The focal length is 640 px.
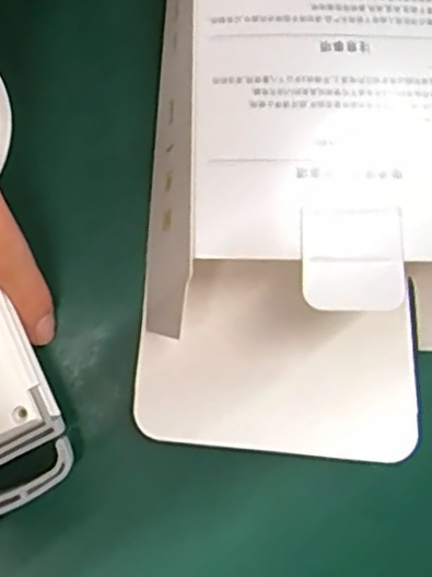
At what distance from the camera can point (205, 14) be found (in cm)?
19.2

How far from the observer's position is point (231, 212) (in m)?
0.194

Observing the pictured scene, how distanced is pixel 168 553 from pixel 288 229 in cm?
12.7

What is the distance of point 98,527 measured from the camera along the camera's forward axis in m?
0.245

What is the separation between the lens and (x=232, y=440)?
0.731 ft

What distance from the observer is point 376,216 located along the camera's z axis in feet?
0.639

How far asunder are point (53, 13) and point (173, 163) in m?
0.091

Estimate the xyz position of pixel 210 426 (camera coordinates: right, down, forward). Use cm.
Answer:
(-0.2, 4.4, 22.4)

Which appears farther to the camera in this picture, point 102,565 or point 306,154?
point 102,565

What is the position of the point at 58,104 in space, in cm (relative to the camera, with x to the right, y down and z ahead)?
(-6.3, -7.3, 24.3)

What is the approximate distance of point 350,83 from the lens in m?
0.192

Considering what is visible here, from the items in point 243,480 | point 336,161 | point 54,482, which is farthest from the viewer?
point 243,480

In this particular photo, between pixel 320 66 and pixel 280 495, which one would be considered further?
pixel 280 495

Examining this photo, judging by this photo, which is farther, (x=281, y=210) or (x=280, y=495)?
(x=280, y=495)

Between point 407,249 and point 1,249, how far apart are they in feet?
0.413

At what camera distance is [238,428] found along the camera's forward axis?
223 millimetres

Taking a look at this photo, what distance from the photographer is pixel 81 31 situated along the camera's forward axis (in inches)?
9.47

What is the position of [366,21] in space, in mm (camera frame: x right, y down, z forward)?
(48, -85, 196)

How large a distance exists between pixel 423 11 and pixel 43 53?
14.3 centimetres

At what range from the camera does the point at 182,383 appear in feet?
0.760

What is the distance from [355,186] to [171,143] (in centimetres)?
6.5

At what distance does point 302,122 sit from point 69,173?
0.320 ft

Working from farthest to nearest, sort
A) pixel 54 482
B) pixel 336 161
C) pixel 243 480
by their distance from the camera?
pixel 243 480 > pixel 54 482 > pixel 336 161
